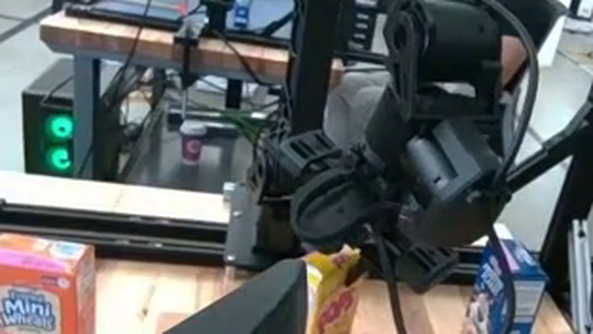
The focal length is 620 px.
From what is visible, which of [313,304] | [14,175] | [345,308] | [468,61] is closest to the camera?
[468,61]

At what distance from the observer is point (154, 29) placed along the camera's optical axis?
181.5 centimetres

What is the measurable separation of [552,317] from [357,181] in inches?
16.31

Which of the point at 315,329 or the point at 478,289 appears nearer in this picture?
the point at 315,329

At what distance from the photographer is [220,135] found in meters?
2.886

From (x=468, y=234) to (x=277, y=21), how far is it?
164.1 cm

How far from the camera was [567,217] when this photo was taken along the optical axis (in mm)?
740

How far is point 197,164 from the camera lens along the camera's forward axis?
2.661 meters

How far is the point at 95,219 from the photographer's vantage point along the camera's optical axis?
0.788m

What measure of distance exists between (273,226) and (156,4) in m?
1.421

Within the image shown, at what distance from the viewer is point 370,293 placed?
74.2 cm

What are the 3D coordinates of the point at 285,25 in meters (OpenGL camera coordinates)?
(-0.028, 0.444, -1.985)

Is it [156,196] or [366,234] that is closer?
[366,234]

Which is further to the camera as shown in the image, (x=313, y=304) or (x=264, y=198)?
(x=264, y=198)

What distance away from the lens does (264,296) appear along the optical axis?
0.090 metres

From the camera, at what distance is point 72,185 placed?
88.6 centimetres

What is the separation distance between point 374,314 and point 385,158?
0.975ft

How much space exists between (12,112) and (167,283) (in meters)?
2.904

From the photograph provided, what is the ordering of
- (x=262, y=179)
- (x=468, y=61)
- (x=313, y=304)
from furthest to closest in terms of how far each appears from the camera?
(x=262, y=179) > (x=313, y=304) > (x=468, y=61)

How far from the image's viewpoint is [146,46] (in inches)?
67.70

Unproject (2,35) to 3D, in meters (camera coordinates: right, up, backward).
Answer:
(-1.904, 0.865, -4.444)

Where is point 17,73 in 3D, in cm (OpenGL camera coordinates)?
(-155.7, 53.0, -381.6)
